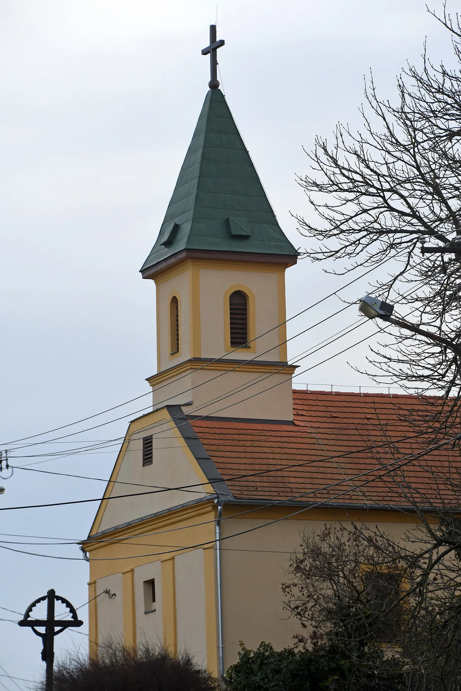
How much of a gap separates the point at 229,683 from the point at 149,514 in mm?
5896

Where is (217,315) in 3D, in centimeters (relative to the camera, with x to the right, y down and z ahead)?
(-34, -77, 3394)

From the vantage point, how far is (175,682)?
2333 cm

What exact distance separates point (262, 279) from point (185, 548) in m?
7.75

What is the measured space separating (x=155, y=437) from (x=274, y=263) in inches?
220

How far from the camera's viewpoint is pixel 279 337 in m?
34.6

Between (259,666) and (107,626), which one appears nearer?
(259,666)

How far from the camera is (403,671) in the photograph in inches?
722

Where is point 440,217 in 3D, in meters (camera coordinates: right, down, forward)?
(2.90, -1.77, 18.31)

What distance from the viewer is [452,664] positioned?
18922 millimetres

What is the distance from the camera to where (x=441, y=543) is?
17391 mm

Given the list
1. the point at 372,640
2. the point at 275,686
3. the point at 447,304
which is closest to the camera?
the point at 447,304

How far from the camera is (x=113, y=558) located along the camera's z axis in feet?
111

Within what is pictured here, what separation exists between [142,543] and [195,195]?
914 centimetres

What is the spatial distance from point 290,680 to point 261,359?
33.0 ft

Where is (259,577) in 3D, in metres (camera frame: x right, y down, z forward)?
(0.64, 5.23, 29.77)

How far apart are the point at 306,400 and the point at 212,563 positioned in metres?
7.08

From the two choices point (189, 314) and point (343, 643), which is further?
point (189, 314)

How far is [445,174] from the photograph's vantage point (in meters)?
18.3

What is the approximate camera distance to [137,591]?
107 feet

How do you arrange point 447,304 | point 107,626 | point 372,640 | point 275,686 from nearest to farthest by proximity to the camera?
1. point 447,304
2. point 372,640
3. point 275,686
4. point 107,626

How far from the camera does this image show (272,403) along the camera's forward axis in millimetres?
33844

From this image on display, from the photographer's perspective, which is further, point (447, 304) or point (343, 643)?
point (343, 643)
